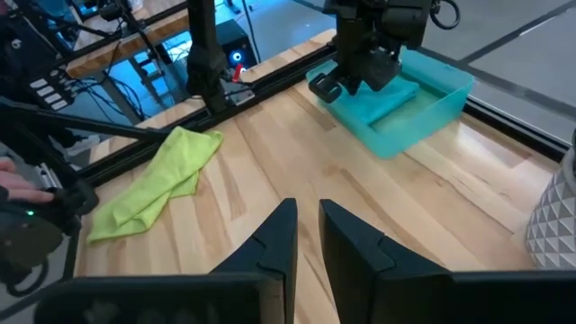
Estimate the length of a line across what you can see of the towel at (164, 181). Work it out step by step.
Real span ≈ 28.7 cm
Edge pixels: (111, 238), (212, 131)
Apparent span = √((212 − 111)² + (238 − 131)²) = 147 px
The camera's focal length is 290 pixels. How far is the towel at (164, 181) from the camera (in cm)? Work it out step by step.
Depth = focal length × real span / apparent span = 290 × 28.7 / 147 = 56.6 cm
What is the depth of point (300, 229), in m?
0.44
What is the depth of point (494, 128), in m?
0.46
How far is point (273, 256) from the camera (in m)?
0.06
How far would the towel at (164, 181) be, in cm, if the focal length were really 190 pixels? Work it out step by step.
Depth = focal length × real span / apparent span = 190 × 28.7 / 147 = 37.1 cm
